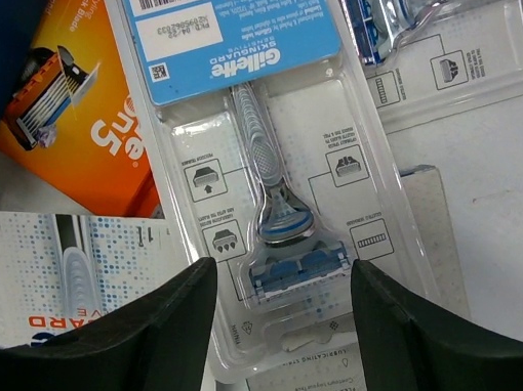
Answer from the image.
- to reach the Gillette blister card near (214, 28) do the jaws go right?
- Nope.
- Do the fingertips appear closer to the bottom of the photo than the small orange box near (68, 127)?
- Yep.
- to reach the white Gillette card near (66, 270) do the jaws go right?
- Nope.
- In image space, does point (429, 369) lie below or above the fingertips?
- Below.
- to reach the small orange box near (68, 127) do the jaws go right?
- Nope.
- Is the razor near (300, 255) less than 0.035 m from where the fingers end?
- Yep.
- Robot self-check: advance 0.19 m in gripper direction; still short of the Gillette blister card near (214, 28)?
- Nope.
